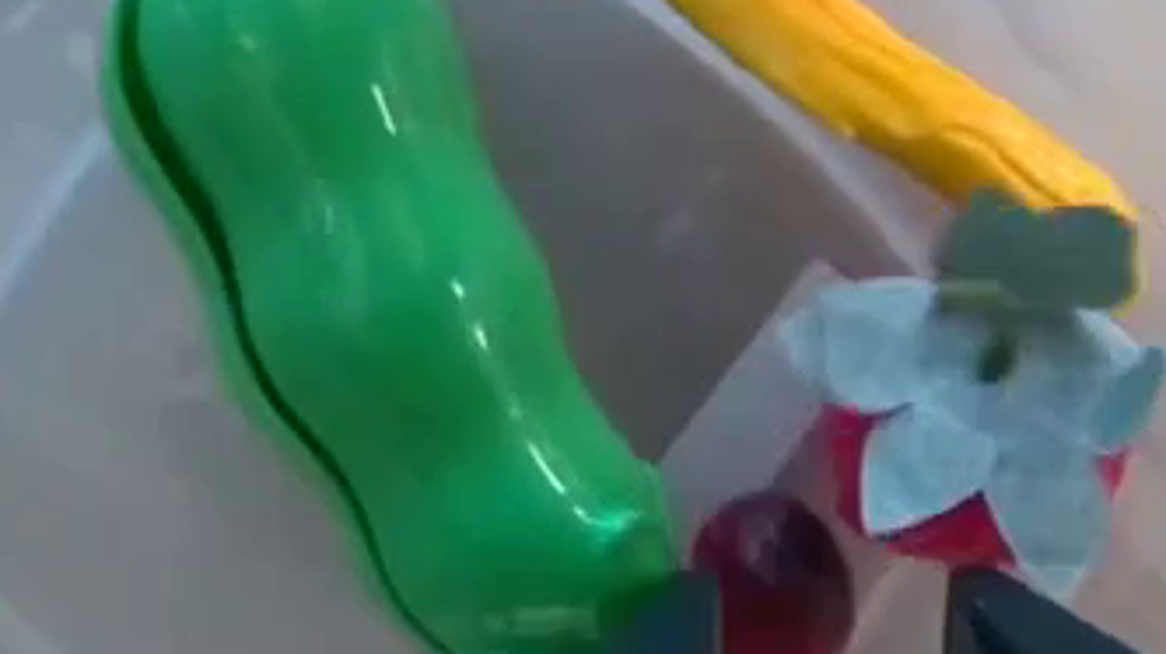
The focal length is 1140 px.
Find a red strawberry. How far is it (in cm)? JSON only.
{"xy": [768, 550], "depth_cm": 11.4}
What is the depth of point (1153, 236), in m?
0.14
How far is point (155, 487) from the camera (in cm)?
12.6
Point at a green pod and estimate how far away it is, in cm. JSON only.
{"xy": [285, 71], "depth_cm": 9.0}
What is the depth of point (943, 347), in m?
0.11
